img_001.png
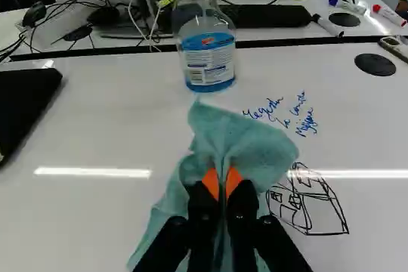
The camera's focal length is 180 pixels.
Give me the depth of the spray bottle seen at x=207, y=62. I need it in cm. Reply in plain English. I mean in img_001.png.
The camera's distance to the spray bottle seen at x=207, y=62 comes out to 34 cm.
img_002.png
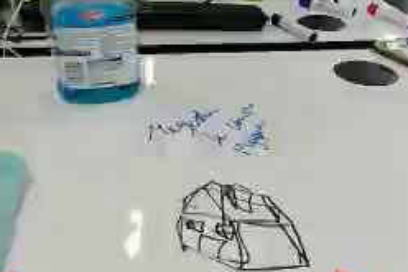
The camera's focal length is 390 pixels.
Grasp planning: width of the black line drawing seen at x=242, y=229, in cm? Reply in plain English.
The black line drawing seen at x=242, y=229 is roughly 11 cm across.
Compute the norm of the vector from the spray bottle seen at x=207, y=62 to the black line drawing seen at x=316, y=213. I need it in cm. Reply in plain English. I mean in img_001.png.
The black line drawing seen at x=316, y=213 lies at a distance from the spray bottle seen at x=207, y=62 of about 31 cm.
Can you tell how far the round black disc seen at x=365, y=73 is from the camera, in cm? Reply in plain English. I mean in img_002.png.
Measured from the camera, the round black disc seen at x=365, y=73 is 58 cm away.
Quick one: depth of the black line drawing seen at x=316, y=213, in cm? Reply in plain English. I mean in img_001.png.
Measured from the camera, the black line drawing seen at x=316, y=213 is 25 cm away.
